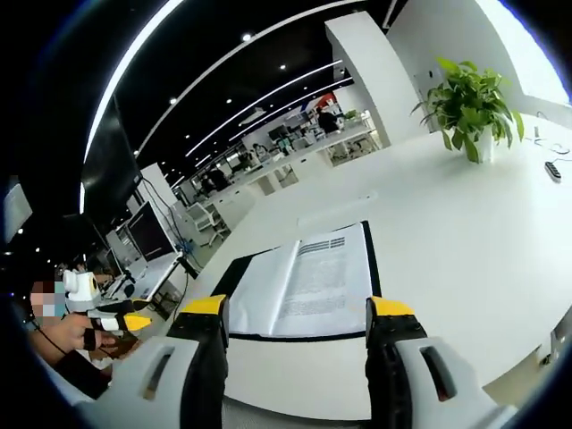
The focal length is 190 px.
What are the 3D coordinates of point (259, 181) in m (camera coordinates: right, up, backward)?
(-0.596, 0.643, -3.228)

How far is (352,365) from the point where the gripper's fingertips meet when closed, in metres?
0.177

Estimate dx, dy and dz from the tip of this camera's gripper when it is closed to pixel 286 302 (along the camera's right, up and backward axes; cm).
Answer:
(-1.9, -10.9, -23.2)

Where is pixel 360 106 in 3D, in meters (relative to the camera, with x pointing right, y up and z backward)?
(2.445, 4.088, -5.720)

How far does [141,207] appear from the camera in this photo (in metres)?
0.570

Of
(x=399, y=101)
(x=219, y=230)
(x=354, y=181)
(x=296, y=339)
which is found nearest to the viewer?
(x=296, y=339)

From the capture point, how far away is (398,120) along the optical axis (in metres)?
2.202

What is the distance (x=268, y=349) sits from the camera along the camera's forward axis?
0.922ft

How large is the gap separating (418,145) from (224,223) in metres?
3.265

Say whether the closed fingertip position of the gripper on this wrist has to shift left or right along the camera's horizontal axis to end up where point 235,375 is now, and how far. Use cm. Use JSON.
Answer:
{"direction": "left", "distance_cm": 11.0}

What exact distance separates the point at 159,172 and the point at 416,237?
17.470ft

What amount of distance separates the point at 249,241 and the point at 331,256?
0.432m

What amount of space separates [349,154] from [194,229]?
3931 millimetres

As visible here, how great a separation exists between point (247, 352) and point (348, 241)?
338 millimetres

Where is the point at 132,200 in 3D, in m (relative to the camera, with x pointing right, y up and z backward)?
(-3.834, 0.428, -3.267)

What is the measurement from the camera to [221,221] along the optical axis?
338.8 cm

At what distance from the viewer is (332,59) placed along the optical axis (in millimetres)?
3969

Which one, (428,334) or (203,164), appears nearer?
(428,334)

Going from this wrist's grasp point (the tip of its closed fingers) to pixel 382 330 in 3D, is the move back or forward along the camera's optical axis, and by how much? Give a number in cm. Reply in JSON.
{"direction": "back", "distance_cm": 3.3}

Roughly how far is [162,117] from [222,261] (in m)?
3.345

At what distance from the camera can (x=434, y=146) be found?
0.693m

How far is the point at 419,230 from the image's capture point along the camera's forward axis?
1.150ft

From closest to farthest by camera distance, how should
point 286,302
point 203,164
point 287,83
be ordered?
point 286,302
point 287,83
point 203,164

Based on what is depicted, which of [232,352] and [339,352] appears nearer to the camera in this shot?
[339,352]

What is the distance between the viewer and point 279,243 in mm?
625

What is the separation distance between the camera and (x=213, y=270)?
69.3 cm

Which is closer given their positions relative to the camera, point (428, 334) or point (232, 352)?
point (428, 334)
